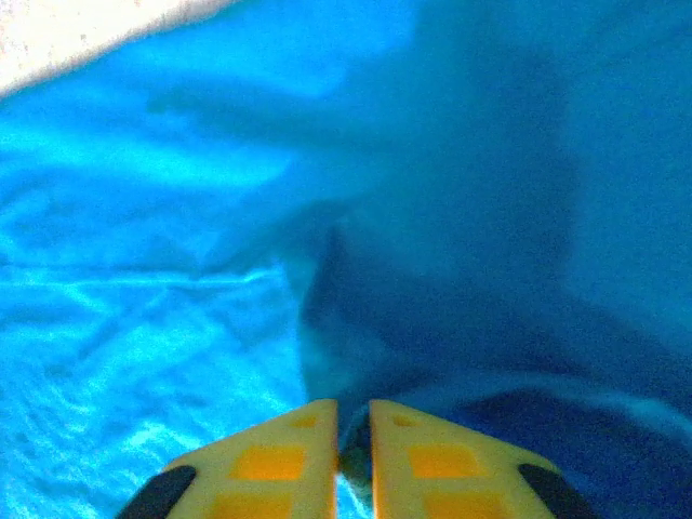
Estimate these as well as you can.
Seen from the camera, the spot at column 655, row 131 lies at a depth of 10.2 cm.
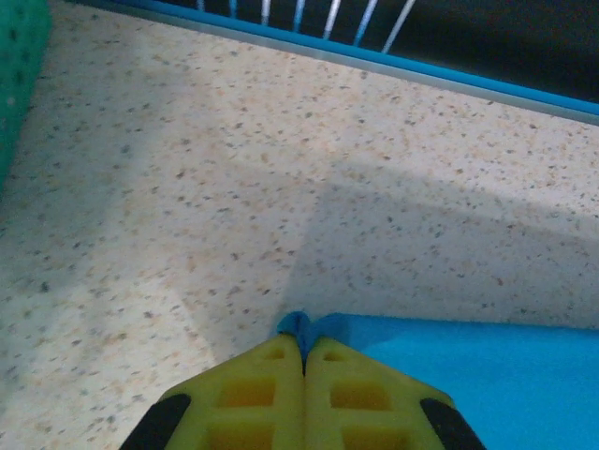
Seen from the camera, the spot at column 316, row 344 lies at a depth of 8.4 cm.
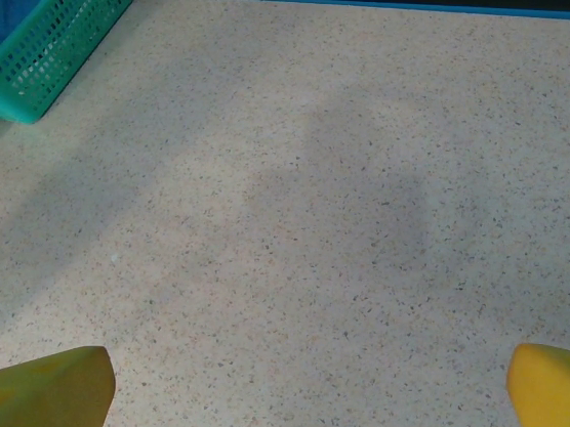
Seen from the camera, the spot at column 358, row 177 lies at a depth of 40.0 cm.
